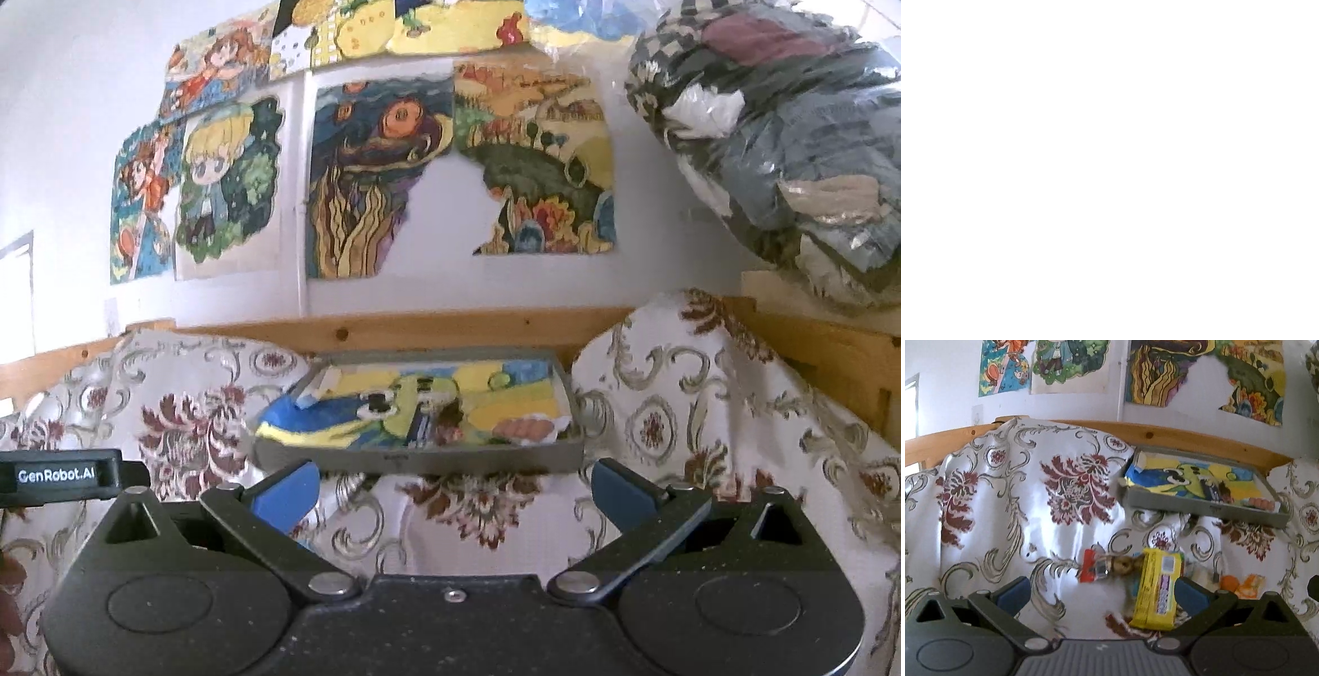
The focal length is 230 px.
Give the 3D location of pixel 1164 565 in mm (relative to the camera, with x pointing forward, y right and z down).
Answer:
(277, 69, 74)

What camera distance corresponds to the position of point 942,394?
688 mm

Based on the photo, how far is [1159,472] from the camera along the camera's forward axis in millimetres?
547

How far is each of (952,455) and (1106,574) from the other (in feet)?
1.207

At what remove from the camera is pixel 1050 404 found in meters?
0.659

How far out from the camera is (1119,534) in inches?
15.50

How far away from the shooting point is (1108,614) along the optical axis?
23.8cm

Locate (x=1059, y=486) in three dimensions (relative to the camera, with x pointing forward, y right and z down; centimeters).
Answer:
(38.5, -9.2, -3.8)

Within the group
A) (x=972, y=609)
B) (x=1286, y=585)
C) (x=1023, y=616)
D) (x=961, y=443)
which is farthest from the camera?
(x=961, y=443)

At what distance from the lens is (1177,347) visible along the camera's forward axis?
53.3 centimetres

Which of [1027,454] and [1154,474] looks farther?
[1154,474]

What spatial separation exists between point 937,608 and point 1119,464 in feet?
1.465

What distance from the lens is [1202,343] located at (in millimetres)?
510

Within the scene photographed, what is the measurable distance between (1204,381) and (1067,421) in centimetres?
42.8

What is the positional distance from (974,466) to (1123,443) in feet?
1.167

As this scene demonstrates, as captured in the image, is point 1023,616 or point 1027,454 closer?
point 1023,616

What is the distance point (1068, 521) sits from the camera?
35.3 centimetres

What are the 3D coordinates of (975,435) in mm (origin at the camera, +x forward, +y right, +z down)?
(496, -360, -200)

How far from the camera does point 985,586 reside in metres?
0.224

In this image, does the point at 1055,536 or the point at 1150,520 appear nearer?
the point at 1055,536

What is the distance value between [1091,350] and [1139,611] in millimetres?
706

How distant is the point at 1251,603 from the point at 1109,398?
26.35 inches

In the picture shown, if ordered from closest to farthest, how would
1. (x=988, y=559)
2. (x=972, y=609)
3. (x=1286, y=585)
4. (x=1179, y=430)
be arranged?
1. (x=972, y=609)
2. (x=988, y=559)
3. (x=1286, y=585)
4. (x=1179, y=430)
